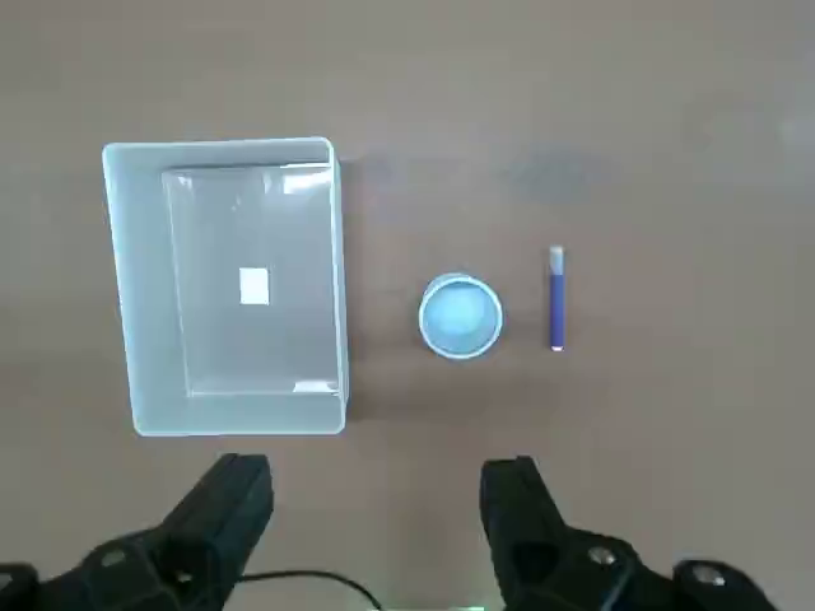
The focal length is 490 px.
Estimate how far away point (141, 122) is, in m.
0.600
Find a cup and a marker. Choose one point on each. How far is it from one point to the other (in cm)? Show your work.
Cup: pixel (461, 317), depth ≈ 60.3 cm
Marker: pixel (557, 298), depth ≈ 62.1 cm
Gap in the image plane ≈ 12.5 cm
Depth gap = 62.1 - 60.3 = 1.8 cm
Straight-line distance = √(gap in the image plane² + depth gap²) = √(12.5² + 1.8²) = 12.6 cm
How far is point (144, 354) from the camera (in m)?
0.570
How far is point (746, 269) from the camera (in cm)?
62.2
